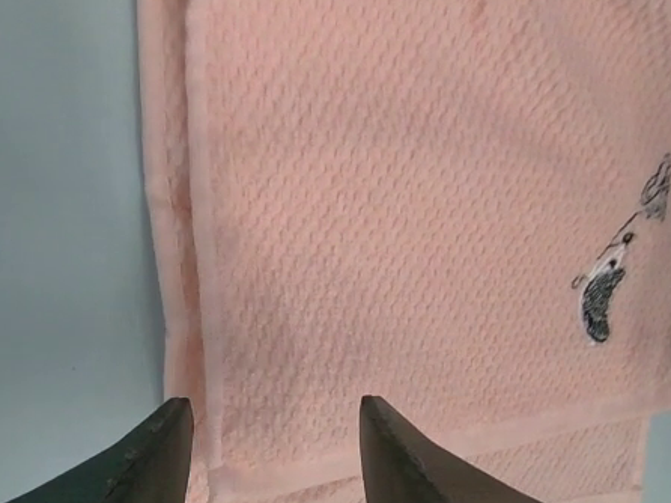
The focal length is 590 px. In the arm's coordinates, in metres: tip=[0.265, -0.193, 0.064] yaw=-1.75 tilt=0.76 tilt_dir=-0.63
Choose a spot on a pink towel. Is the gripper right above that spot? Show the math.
Pink towel: pixel (450, 207)
Spot straight below the gripper: (203, 353)
Offset right in the image: about 0.096 m
Offset up in the image: about 0.048 m
Image right, in the arm's axes = (cos(yaw), sin(yaw)) = (cos(-1.75), sin(-1.75)) = (-0.178, -0.984)
Image up, in the arm's axes = (-sin(yaw), cos(yaw)) = (0.984, -0.178)
Move = offset right * image right + offset up * image up = 0.096 * (-0.178, -0.984) + 0.048 * (0.984, -0.178) = (0.030, -0.103) m
Target = tip + move = (0.265, -0.193) + (0.030, -0.103) = (0.295, -0.296) m
Length of the move = sqrt(0.030^2 + (-0.103)^2) = 0.107 m
Lined up (within 0.02 m)? 0.107 >= 0.02, so no
